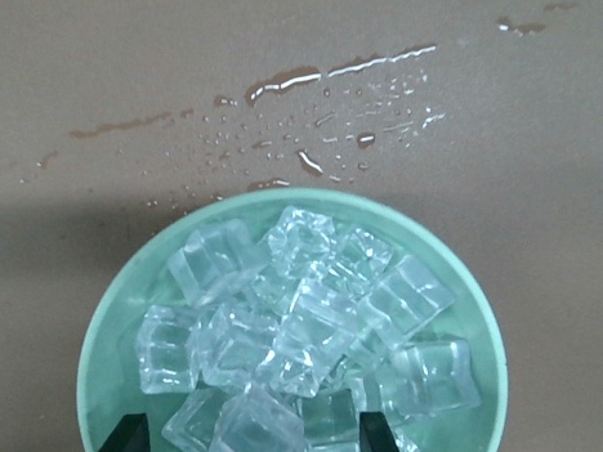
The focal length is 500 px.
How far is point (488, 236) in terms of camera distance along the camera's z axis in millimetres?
203

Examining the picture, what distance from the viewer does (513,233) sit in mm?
204

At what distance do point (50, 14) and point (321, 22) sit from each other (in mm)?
100

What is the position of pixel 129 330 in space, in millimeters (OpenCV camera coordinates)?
(-56, 34, 159)

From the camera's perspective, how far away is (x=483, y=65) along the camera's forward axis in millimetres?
196

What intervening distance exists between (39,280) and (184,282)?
75 mm

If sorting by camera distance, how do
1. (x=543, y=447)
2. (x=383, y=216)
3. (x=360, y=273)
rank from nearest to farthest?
(x=383, y=216) < (x=360, y=273) < (x=543, y=447)

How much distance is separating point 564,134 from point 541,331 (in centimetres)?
8.1

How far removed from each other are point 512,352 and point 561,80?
0.364 feet

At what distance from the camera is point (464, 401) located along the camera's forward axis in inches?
6.47

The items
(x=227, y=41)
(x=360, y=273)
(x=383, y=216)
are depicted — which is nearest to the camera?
(x=383, y=216)

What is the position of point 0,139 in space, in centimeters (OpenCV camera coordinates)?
(-11.5, -3.3, 18.8)

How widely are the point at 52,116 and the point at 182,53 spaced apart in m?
0.06

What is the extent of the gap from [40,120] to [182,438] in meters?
0.13

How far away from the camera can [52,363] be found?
0.20 m

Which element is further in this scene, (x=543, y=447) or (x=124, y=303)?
(x=543, y=447)

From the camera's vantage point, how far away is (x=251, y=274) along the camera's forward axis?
16.4cm

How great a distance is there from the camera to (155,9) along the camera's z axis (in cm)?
18.6

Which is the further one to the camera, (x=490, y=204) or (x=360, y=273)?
(x=490, y=204)

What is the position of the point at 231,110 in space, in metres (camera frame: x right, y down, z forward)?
(-0.027, -0.044, 0.192)

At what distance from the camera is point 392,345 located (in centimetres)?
17.2

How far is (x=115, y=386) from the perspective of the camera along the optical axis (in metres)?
0.16
